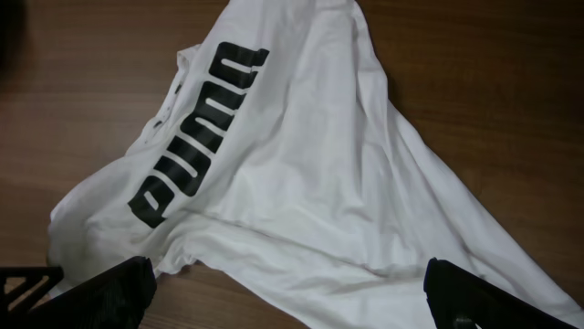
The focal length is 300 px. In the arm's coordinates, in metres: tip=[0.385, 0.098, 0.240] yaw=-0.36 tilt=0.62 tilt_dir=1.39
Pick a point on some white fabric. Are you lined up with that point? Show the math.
White fabric: pixel (325, 209)
Going straight down, the gripper lands at: (318, 233)
Offset right in the picture ≈ 0.009 m
Offset up in the picture ≈ 0.028 m
Picture right, in the arm's axes = (cos(yaw), sin(yaw)) = (cos(-0.36), sin(-0.36)) = (0.936, -0.352)
Picture up, in the arm's axes = (-sin(yaw), cos(yaw)) = (0.352, 0.936)
Move = offset right × picture right + offset up × picture up = 0.009 × (0.936, -0.352) + 0.028 × (0.352, 0.936) = (0.018, 0.023) m
New position = tip + move = (0.385, 0.098) + (0.018, 0.023) = (0.403, 0.121) m
Length of the move = √(0.018² + 0.023²) = 0.029 m
Lined up (within 0.02 m)? 0.029 ≥ 0.02, so no
